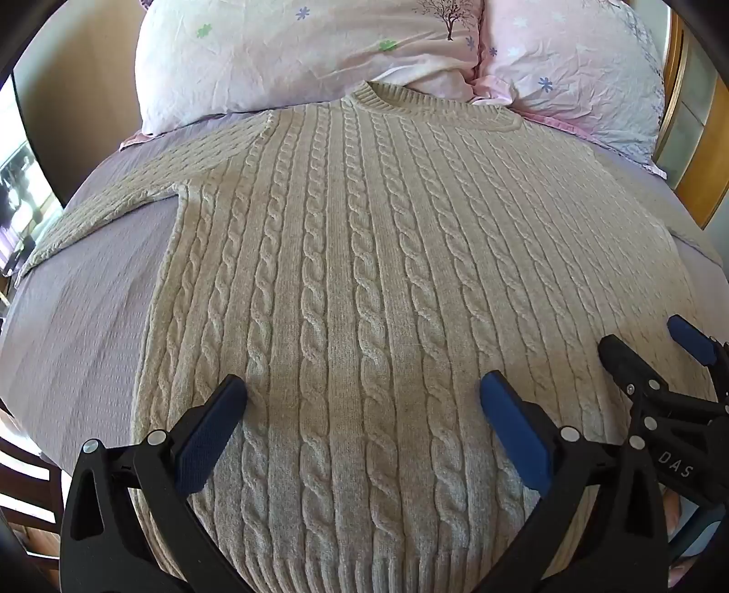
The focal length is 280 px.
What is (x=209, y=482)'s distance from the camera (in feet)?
0.280

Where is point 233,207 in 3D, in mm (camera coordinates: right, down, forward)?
(-89, -62, 172)

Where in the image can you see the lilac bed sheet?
[86,319]

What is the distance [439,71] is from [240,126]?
260mm

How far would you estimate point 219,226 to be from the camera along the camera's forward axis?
0.164m

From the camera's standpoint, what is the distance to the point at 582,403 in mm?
100

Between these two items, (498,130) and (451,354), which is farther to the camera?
(498,130)

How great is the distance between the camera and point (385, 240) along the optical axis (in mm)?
156

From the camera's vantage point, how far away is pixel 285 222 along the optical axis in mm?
165

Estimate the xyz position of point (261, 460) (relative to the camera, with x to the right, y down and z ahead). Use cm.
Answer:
(-4.0, 6.5, 9.3)

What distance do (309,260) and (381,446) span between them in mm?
99

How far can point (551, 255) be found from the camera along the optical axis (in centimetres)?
15.1

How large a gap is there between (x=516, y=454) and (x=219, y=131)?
1.292 ft

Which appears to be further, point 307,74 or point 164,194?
point 307,74

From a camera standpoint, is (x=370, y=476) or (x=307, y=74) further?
(x=307, y=74)

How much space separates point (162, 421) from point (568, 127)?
0.597m

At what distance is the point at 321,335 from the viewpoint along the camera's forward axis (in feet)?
0.407

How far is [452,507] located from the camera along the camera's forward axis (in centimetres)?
8.2
